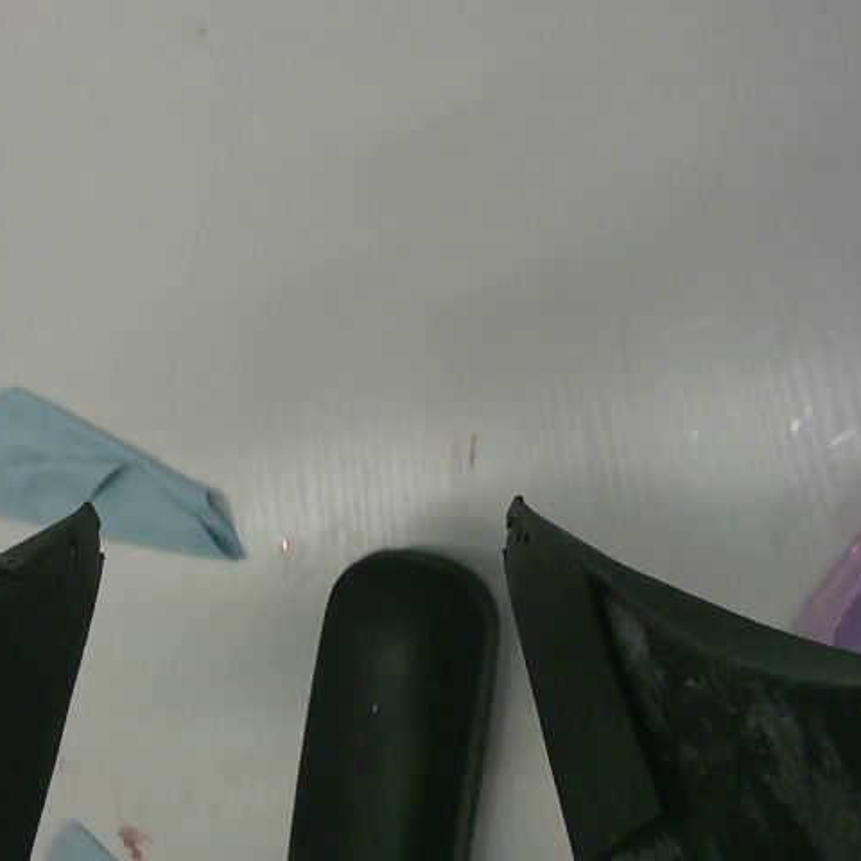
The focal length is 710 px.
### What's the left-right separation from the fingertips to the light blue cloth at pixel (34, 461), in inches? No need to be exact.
left 5

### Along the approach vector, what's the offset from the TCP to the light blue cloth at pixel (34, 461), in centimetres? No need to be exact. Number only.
13

